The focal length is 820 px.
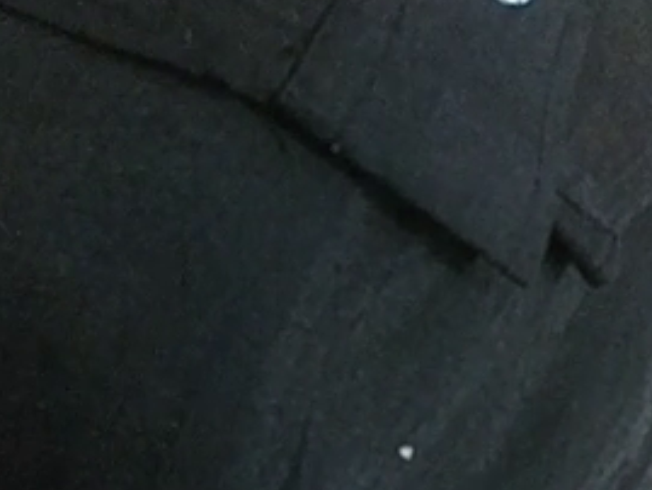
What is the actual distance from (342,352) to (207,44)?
0.168 ft

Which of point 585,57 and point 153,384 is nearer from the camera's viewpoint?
point 153,384

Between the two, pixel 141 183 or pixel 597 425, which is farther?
pixel 597 425

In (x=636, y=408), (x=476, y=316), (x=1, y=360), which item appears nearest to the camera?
(x=1, y=360)

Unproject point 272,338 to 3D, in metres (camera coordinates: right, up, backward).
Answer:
(-0.008, -0.014, -0.120)

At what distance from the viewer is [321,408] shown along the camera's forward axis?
125 mm

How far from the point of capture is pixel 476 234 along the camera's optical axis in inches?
5.09

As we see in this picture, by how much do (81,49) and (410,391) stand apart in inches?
2.97

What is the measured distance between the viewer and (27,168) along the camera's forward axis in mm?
103

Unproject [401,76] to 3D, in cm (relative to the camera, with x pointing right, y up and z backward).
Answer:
(1.1, 2.6, -12.5)

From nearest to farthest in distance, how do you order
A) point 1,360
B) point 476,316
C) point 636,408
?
point 1,360 → point 476,316 → point 636,408

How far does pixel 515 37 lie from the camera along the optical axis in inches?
5.44

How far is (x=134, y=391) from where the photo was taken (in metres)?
0.109

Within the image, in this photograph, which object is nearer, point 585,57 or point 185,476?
point 185,476

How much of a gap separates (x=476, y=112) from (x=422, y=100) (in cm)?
1.1

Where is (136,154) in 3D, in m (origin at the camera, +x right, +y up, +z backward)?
(-0.026, 0.013, -0.109)

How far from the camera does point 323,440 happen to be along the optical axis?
0.126 m

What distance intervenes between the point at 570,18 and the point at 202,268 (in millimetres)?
85

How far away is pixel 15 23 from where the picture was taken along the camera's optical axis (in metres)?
0.103

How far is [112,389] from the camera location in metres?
0.108

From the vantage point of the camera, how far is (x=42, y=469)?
0.336 ft

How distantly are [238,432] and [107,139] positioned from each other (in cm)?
4.5
